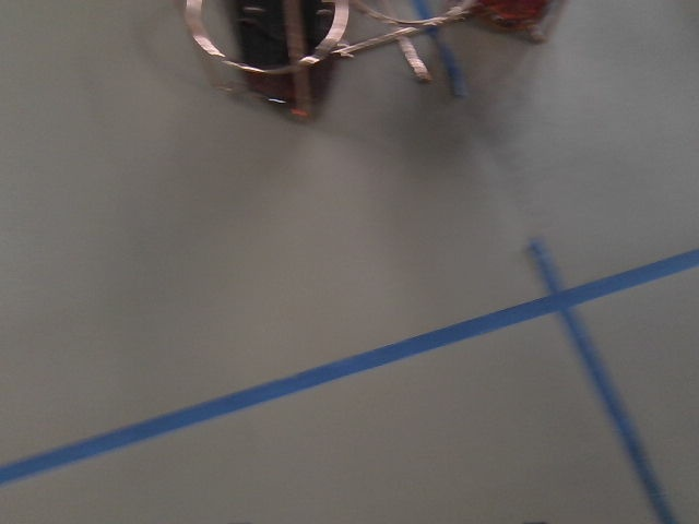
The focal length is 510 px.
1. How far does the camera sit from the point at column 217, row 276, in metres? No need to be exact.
0.30 metres
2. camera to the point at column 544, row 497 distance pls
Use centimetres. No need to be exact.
27 centimetres
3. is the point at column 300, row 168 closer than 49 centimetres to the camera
yep
